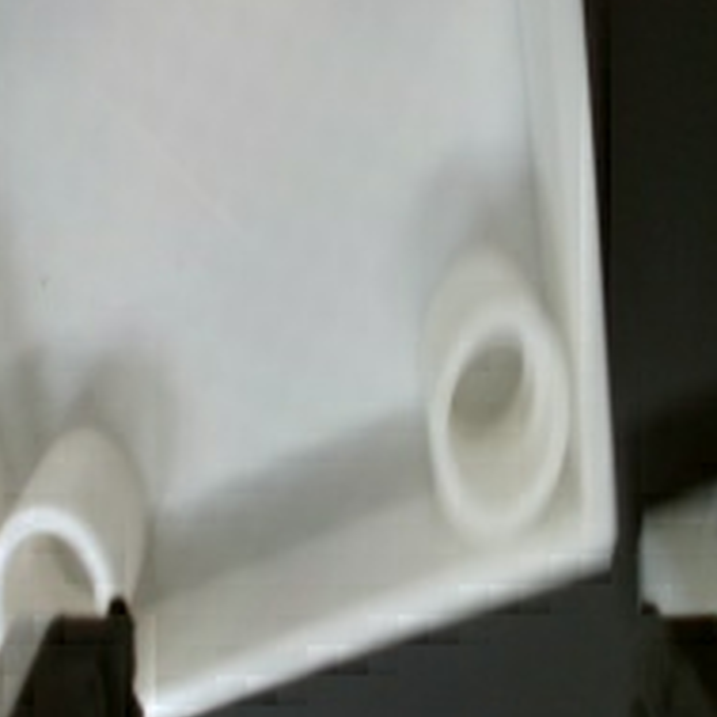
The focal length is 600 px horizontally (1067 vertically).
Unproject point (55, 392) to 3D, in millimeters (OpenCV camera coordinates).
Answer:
(-87, 5, 170)

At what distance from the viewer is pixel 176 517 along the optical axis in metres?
0.180

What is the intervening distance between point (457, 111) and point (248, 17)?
57 millimetres

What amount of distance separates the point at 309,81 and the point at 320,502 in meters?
0.070

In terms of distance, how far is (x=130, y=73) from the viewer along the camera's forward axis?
15.4cm

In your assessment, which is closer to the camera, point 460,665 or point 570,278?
point 570,278

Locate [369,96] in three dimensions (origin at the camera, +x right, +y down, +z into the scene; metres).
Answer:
(0.003, -0.039, 0.159)

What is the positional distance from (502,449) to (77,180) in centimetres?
12.4

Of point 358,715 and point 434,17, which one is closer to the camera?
point 434,17

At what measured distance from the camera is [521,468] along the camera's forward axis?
171 mm

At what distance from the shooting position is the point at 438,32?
157 mm

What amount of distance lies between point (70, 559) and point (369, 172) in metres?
0.103

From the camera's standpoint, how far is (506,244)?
169mm

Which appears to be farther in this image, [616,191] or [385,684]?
[385,684]

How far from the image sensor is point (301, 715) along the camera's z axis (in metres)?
0.195

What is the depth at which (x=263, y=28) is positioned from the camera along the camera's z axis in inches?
6.07

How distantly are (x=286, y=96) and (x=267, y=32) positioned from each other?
1.0 centimetres

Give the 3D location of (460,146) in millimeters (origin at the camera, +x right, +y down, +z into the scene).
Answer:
(28, -33, 163)

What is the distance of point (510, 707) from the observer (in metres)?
0.200

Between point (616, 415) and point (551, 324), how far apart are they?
0.030m

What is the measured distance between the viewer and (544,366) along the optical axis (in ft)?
0.546
